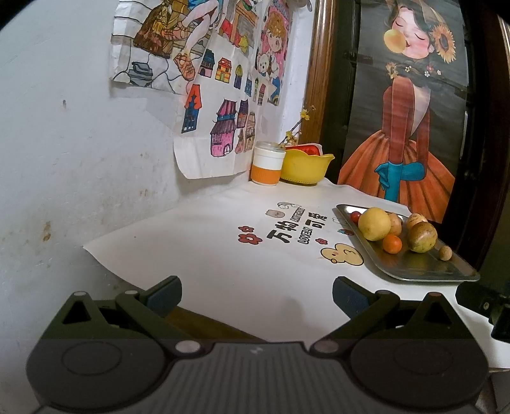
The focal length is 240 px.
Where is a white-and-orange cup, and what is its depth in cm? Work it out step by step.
Pixel: (268, 154)
Edges: (252, 161), (282, 166)
Apparent size = sqrt((282 - 252)^2 + (166 - 161)^2) = 30 px
Physical size: about 7.7 cm
Depth = focal length * physical size / apparent size = 240 * 7.7 / 30 = 61.6 cm
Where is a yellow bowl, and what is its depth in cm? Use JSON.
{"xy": [302, 168], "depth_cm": 64.6}
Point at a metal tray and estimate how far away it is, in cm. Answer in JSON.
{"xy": [410, 266], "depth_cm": 28.4}
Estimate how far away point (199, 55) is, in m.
0.29
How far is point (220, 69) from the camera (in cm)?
34.5
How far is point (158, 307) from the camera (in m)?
0.10
